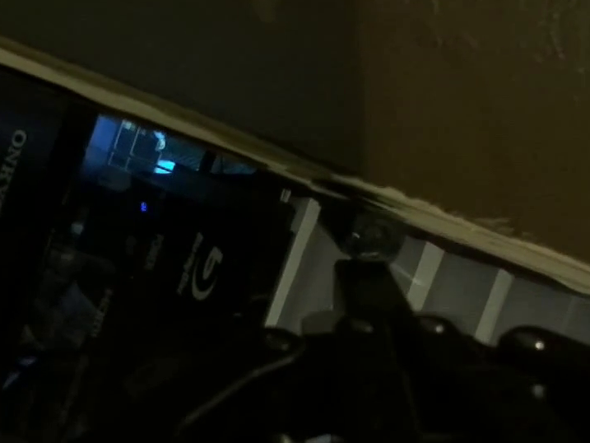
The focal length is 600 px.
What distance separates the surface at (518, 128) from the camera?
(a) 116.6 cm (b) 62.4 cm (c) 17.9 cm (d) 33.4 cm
c
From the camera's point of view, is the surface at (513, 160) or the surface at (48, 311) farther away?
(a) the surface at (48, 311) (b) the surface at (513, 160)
a
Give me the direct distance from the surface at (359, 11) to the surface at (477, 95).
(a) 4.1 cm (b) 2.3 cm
a
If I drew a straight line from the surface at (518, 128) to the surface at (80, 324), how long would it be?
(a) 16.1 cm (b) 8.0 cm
a
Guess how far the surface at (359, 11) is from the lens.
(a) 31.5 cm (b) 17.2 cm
b
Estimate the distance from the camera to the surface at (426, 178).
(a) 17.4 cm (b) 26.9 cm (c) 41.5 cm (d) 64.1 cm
a
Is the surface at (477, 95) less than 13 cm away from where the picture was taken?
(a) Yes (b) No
b
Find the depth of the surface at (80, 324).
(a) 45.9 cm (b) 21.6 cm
b
